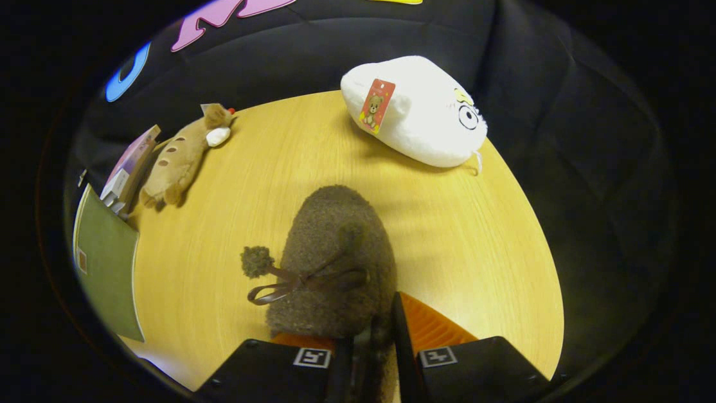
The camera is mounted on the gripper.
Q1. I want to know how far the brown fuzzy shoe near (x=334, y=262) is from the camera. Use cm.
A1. 12.2 centimetres

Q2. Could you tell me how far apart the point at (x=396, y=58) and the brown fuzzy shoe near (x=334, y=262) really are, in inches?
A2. 23.2 inches

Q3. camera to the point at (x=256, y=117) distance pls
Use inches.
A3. 15.9 inches

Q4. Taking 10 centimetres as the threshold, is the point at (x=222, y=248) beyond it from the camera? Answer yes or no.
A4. yes

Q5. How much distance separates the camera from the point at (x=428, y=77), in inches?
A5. 6.9 inches

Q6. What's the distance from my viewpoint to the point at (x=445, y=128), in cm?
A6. 18.6 centimetres

